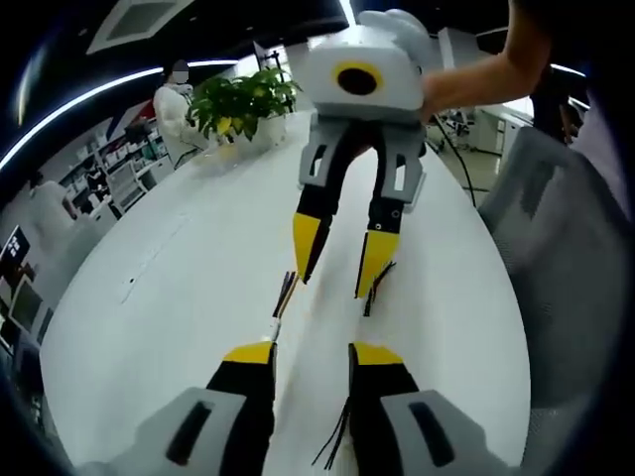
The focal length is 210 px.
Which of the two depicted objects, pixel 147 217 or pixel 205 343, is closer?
pixel 205 343

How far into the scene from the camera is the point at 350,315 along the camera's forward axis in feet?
0.609

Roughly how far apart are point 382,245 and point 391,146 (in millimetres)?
71

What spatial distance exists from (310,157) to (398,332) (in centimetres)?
16.3

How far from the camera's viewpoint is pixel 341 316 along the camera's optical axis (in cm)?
18.7

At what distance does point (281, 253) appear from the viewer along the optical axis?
0.873 ft

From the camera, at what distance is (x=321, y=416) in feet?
0.398

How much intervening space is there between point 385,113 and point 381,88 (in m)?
0.025

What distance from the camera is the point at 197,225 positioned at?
37.1cm

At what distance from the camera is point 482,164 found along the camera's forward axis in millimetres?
1991

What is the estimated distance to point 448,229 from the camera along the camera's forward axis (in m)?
0.242

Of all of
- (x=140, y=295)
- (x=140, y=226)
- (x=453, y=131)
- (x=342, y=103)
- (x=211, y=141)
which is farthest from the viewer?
(x=453, y=131)

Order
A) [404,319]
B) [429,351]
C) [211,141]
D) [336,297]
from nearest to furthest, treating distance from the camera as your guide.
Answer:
[429,351]
[404,319]
[336,297]
[211,141]

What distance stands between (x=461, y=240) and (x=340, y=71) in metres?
0.239

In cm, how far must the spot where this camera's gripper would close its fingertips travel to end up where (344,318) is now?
6.9

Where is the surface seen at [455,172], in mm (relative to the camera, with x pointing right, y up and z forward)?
(1594, 843, 1877)

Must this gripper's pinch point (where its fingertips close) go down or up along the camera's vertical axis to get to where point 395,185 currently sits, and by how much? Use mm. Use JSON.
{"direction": "up", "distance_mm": 91}

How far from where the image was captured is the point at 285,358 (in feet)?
0.540

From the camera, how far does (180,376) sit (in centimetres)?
15.4

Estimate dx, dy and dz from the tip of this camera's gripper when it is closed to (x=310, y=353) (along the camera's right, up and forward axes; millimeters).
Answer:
(-2, -42, 41)

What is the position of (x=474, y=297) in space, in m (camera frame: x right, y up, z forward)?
(0.164, -0.052, 0.165)

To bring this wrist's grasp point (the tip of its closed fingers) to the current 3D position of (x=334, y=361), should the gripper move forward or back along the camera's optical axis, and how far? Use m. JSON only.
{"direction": "forward", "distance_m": 0.032}

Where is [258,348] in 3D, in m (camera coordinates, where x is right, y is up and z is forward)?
(-0.029, -0.051, 0.094)

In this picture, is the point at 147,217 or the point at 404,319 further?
the point at 147,217

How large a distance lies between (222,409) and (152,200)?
0.878 m

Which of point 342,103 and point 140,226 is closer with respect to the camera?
point 342,103

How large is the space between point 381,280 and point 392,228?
92 millimetres
